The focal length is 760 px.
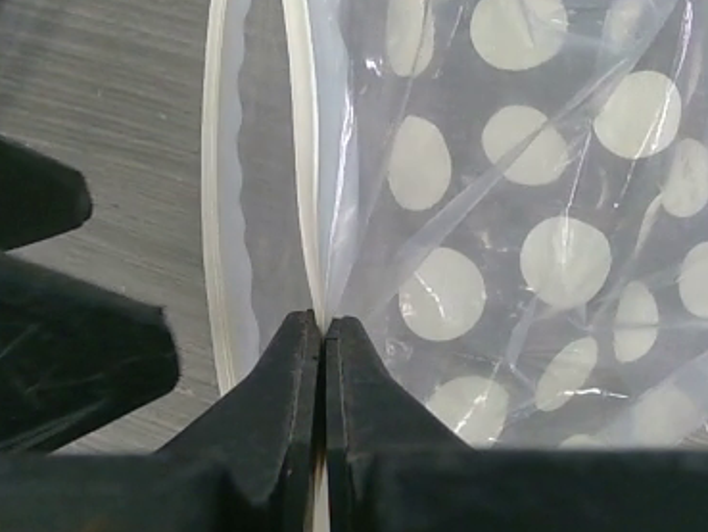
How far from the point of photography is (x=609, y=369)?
0.303 metres

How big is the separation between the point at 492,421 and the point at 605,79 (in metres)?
0.151

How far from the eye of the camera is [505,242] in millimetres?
316

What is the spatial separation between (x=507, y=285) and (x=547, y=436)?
6.2cm

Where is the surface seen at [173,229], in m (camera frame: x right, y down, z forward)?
(-0.082, -0.017, 0.342)

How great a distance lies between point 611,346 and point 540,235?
0.172ft

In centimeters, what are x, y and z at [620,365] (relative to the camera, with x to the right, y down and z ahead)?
(10.6, 3.9, 30.3)

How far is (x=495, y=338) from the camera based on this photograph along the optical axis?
31.0cm

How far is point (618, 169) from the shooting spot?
1.029 feet

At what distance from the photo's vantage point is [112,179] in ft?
1.148

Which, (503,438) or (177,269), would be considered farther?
(177,269)

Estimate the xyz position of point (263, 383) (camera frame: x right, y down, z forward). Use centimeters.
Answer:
(-1.3, 1.7, 10.7)

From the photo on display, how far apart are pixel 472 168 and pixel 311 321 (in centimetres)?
19.7

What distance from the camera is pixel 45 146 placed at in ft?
1.171

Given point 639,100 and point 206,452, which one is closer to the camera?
point 206,452

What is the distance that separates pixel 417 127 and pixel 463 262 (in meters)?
0.063

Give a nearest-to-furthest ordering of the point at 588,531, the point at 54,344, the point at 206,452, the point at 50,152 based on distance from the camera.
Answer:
the point at 588,531 < the point at 206,452 < the point at 54,344 < the point at 50,152

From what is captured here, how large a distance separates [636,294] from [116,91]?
252mm

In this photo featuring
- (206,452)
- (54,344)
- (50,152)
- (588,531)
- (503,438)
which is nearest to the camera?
(588,531)

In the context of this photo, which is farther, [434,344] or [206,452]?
[434,344]

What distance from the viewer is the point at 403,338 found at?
31.4 cm

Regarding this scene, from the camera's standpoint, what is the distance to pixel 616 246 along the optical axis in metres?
0.309

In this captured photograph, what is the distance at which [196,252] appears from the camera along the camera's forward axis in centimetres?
33.9
